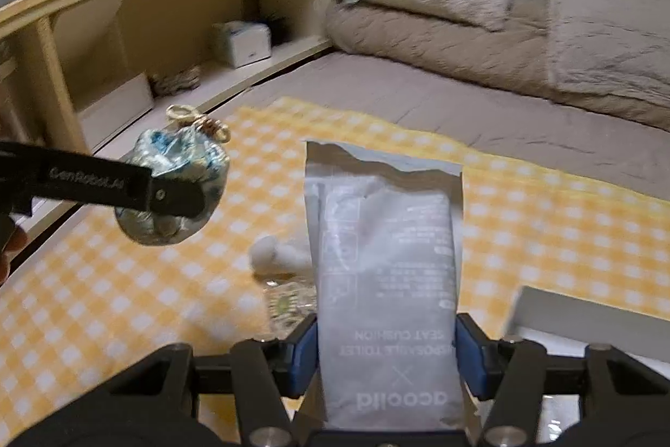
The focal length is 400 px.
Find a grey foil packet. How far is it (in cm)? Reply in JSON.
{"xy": [386, 280], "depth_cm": 12.7}
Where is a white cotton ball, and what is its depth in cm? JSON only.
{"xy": [268, 253], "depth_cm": 36.8}
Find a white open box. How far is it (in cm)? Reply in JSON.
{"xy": [654, 329], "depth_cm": 28.6}
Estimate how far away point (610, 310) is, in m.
0.296
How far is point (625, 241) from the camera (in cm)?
42.6
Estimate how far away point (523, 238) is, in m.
0.442
